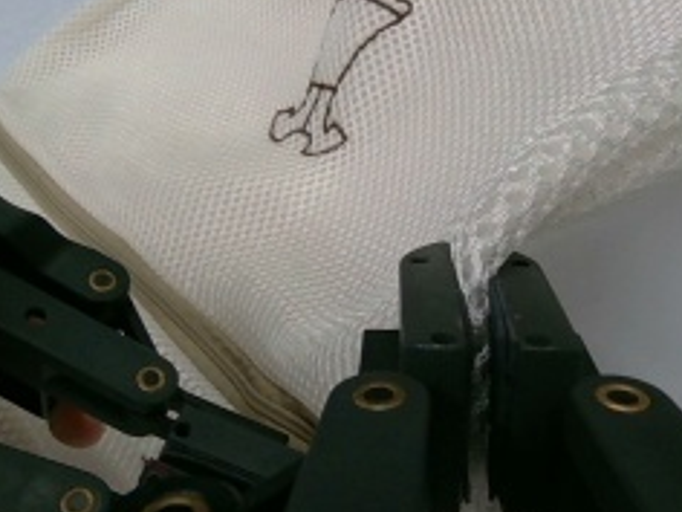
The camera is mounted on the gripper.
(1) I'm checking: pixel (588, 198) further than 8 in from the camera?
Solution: nope
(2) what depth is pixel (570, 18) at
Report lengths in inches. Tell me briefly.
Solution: 8.3 in.
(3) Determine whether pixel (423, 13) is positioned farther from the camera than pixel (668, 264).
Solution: yep
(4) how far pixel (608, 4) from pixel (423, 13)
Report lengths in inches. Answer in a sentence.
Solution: It comes to 2.8 in.
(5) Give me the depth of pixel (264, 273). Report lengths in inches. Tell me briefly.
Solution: Approximately 8.5 in.
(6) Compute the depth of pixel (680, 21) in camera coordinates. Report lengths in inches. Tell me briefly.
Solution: Maybe 7.2 in.
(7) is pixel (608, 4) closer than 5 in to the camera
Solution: nope
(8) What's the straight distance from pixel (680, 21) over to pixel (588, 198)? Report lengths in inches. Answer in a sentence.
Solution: I'd say 3.9 in.
